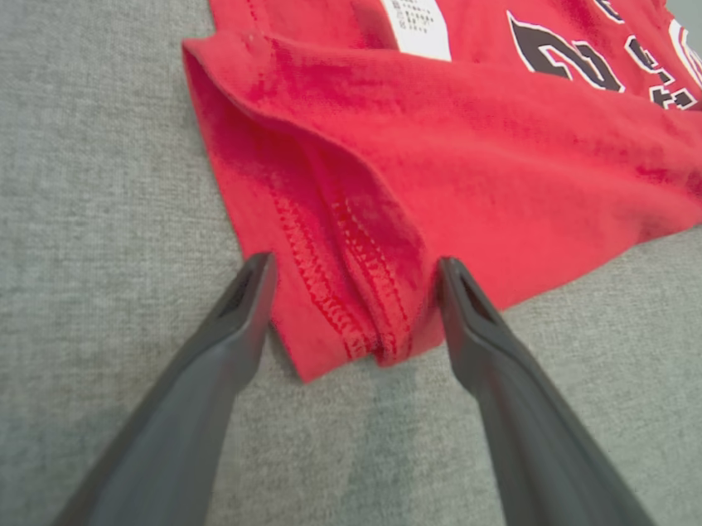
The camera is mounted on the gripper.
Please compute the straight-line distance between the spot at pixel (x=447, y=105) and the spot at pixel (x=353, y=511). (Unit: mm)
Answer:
Straight line: 118 mm.
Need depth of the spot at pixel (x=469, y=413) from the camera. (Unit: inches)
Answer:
It's about 4.4 in away.
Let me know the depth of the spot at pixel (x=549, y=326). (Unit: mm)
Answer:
It's 134 mm away.
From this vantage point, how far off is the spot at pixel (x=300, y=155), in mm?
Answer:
About 107 mm from the camera.
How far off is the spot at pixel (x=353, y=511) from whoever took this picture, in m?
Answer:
The spot at pixel (x=353, y=511) sits about 0.092 m away.
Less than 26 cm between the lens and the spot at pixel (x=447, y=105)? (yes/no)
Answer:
yes
